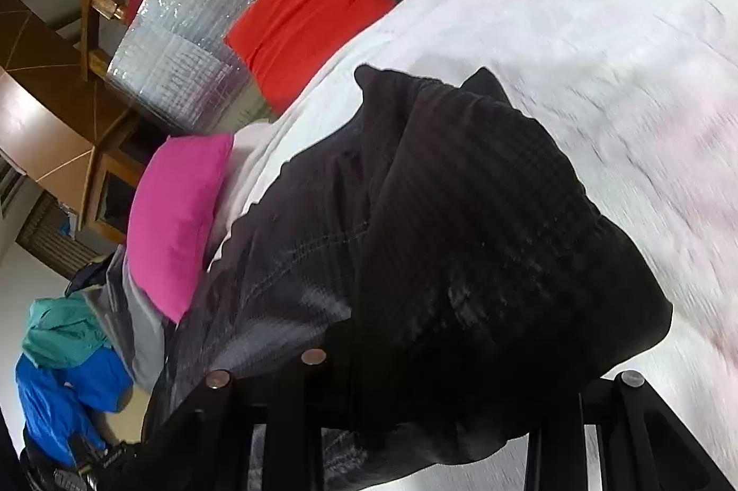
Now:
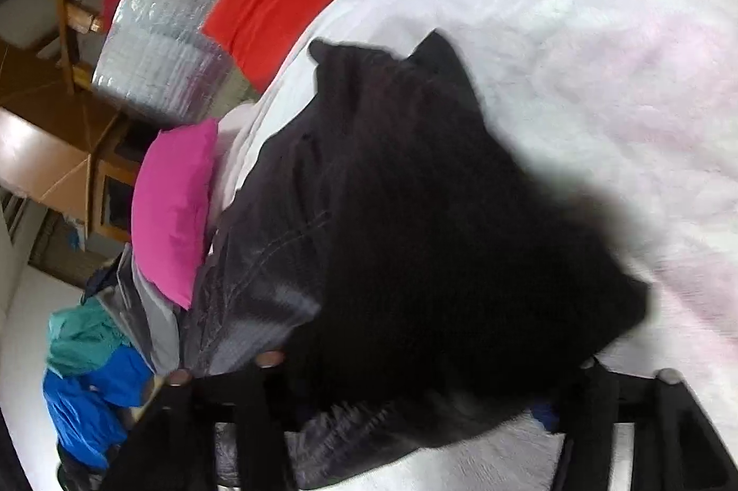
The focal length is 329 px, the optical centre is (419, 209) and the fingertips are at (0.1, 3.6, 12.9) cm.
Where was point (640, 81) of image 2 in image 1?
[700, 161]
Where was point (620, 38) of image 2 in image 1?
[680, 115]
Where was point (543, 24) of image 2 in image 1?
[605, 90]
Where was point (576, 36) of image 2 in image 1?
[640, 108]
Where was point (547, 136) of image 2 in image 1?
[614, 206]
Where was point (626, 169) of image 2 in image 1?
[691, 246]
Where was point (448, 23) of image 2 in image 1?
[504, 74]
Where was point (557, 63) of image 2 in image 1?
[621, 133]
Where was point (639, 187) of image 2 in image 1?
[703, 263]
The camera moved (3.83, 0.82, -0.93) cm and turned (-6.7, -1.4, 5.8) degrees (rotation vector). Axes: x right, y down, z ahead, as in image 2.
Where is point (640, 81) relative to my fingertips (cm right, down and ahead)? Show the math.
In image 1: (700, 161)
Lens distortion: too large to triangulate
Estimated depth ≈ 12.5 cm
Right of the camera ≈ 10.8 cm
Down from the camera ≈ -6.3 cm
From the fingertips = (right, down, depth) − fingertips = (10.8, -6.3, 12.5) − (0.1, 3.6, 12.9) = (10.7, -9.9, -0.4) cm
Between the fingers? no
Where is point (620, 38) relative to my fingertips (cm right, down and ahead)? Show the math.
In image 1: (680, 115)
Lens distortion: too large to triangulate
Estimated depth ≈ 13.7 cm
Right of the camera ≈ 11.0 cm
Down from the camera ≈ -9.4 cm
From the fingertips = (right, down, depth) − fingertips = (11.0, -9.4, 13.7) − (0.1, 3.6, 12.9) = (10.9, -13.0, 0.8) cm
Between the fingers? no
